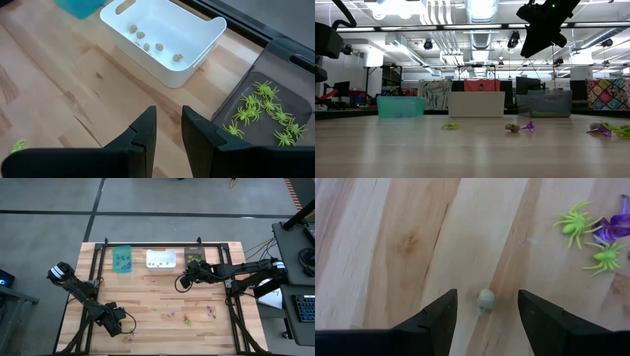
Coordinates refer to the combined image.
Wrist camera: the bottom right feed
Projected onto the approach axis, the distance from the fingertips to the pale skull at 486,301 comes to 5 millimeters.
From the hand camera's perspective, the pale skull at 486,301 is offset from the gripper centerline by 8 millimeters down.
